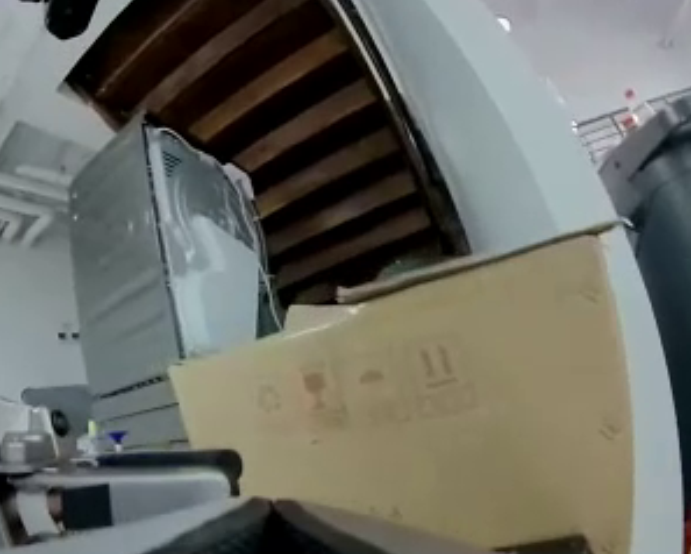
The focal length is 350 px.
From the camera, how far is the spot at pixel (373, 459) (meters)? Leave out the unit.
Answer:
0.33
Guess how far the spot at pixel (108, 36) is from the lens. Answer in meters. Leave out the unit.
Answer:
1.35
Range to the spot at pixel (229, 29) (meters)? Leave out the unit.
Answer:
1.46
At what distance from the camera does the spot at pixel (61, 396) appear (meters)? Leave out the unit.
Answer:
1.76
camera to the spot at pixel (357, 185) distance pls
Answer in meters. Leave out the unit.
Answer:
2.11
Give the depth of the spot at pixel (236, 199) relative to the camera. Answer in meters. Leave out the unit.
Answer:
1.30
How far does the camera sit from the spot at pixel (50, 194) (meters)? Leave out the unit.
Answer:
1.78
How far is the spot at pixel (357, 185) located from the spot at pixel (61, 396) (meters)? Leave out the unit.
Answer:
2.35
